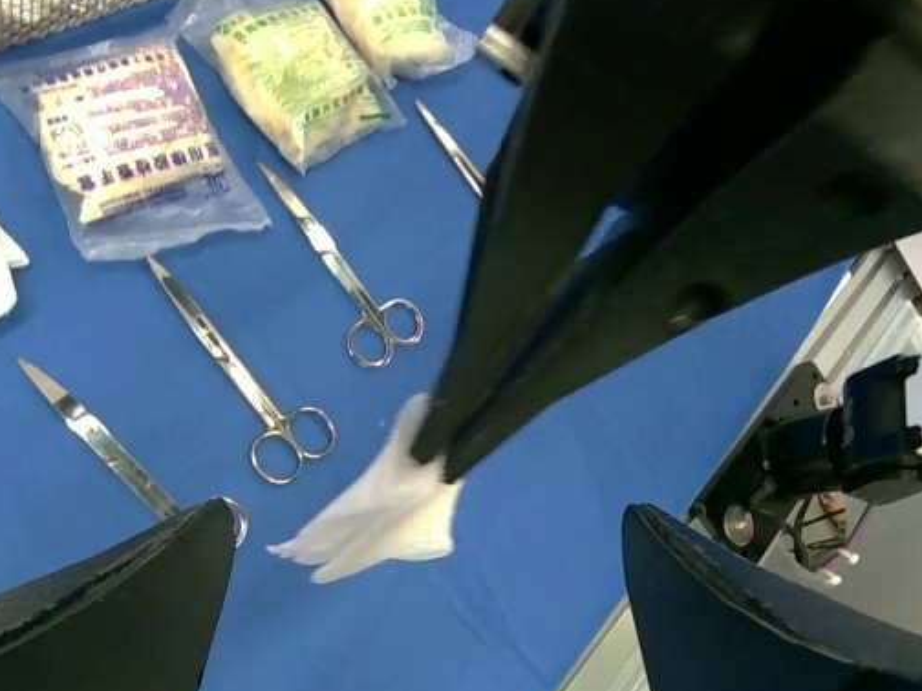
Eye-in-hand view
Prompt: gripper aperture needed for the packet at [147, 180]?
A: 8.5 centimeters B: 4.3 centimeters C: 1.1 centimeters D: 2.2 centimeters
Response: A

